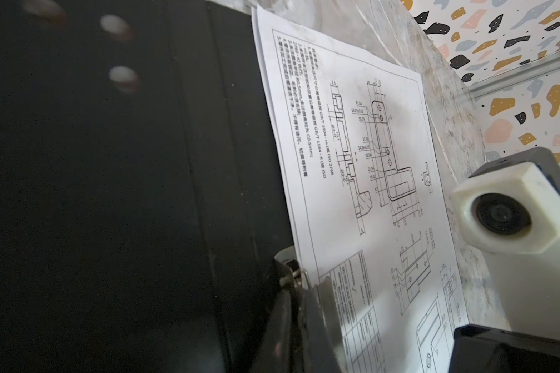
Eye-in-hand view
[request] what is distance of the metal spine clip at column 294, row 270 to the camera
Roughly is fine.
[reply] Approx. 101 mm.
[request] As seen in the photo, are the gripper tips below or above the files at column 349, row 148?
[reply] Below.
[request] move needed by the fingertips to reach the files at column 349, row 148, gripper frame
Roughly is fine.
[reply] Right: 35 mm, then up: 31 mm, then forward: 78 mm.
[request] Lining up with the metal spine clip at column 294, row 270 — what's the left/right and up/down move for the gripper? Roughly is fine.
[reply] Left: 0 mm, then up: 6 mm.
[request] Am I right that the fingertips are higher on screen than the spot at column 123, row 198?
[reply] No.
